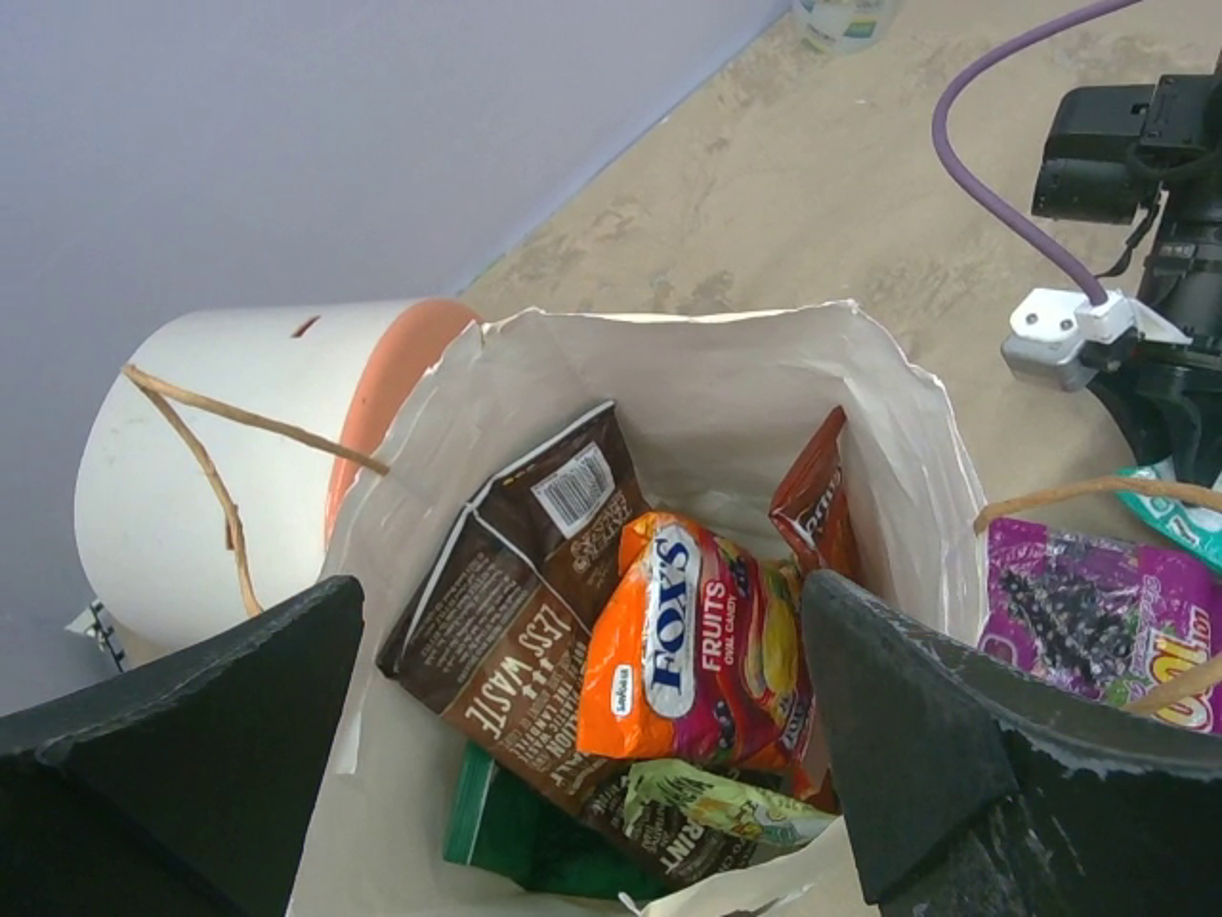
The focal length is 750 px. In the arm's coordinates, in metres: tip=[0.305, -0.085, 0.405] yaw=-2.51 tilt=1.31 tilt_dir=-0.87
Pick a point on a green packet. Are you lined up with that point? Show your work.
Green packet: pixel (732, 807)
Where the gripper would land if lowered vertically: (724, 735)
Gap right in the image ~ 0.003 m
Gap up in the image ~ -0.032 m
Image right, in the arm's axes = (cos(yaw), sin(yaw)) = (cos(-2.51), sin(-2.51)) = (-0.807, -0.590)
Image up, in the arm's axes = (-sin(yaw), cos(yaw)) = (0.590, -0.807)
Move = gap right * image right + gap up * image up = 0.003 * (-0.807, -0.590) + (-0.032) * (0.590, -0.807) = (-0.021, 0.024) m
Target = tip + move = (0.305, -0.085) + (-0.021, 0.024) = (0.284, -0.061) m
Distance to move = sqrt((-0.021)**2 + 0.024**2) = 0.032 m
Lined up (within 0.02 m)? 0.032 >= 0.02, so no
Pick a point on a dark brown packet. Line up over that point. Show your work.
Dark brown packet: pixel (485, 644)
Where the gripper would land if lowered vertically: (724, 735)
Gap right in the image ~ -0.099 m
Gap up in the image ~ 0.036 m
Image right, in the arm's axes = (cos(yaw), sin(yaw)) = (cos(-2.51), sin(-2.51)) = (-0.807, -0.590)
Image up, in the arm's axes = (-sin(yaw), cos(yaw)) = (0.590, -0.807)
Move = gap right * image right + gap up * image up = -0.099 * (-0.807, -0.590) + 0.036 * (0.590, -0.807) = (0.101, 0.029) m
Target = tip + move = (0.305, -0.085) + (0.101, 0.029) = (0.406, -0.056) m
Distance to move = sqrt(0.101**2 + 0.029**2) = 0.105 m
Already lined up (within 0.02 m)? 0.105 >= 0.02, so no
